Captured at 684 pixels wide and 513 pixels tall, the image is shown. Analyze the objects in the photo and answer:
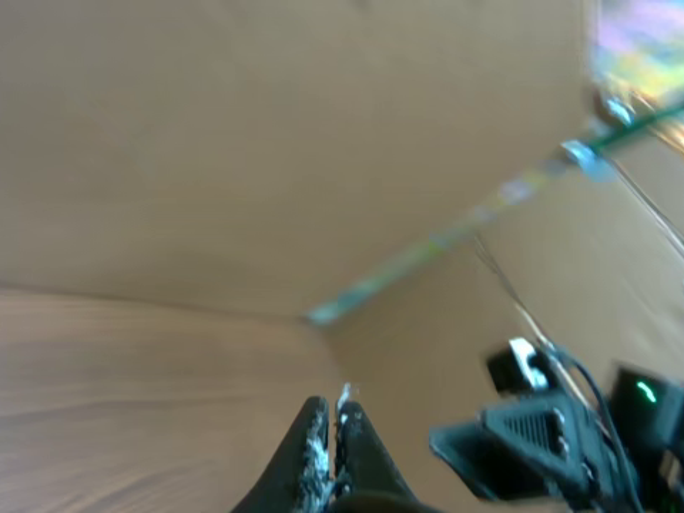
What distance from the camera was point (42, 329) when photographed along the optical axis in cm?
55.1

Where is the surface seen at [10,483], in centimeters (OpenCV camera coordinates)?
(-31.6, 21.7, 43.4)

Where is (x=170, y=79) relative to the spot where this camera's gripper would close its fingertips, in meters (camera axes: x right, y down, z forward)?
(-0.156, -0.197, 0.327)

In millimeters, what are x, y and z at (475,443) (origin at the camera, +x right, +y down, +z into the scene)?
(108, 153, 376)

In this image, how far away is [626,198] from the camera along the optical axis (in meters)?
0.912

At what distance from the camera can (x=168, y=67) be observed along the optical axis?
0.412 m

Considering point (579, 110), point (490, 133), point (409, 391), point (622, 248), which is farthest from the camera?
point (409, 391)

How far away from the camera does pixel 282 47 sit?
1.464ft

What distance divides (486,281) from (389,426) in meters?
0.396

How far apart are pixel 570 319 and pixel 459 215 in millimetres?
303

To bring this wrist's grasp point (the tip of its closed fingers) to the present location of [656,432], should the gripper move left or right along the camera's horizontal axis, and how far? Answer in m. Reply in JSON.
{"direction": "right", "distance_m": 0.254}

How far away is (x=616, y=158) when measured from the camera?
93.2cm

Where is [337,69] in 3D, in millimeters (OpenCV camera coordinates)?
(-6, -202, 497)

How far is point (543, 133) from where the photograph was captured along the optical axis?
0.824 m

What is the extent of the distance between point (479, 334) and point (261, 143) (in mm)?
672

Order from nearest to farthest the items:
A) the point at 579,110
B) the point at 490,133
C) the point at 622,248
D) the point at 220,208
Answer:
the point at 220,208
the point at 490,133
the point at 579,110
the point at 622,248

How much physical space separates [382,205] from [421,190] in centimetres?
7.5

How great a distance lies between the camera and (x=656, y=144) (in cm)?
90.5

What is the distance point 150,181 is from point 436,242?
0.707 m

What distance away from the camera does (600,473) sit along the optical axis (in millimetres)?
334

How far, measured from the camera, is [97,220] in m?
0.533

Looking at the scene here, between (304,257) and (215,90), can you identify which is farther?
(304,257)

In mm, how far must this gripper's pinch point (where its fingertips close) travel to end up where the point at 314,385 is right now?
935

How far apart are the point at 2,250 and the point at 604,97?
1.068m

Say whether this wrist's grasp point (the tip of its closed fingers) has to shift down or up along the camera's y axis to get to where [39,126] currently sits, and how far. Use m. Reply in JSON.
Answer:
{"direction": "up", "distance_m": 0.149}

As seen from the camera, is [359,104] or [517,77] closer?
[359,104]

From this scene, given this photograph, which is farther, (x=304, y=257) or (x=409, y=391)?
(x=409, y=391)
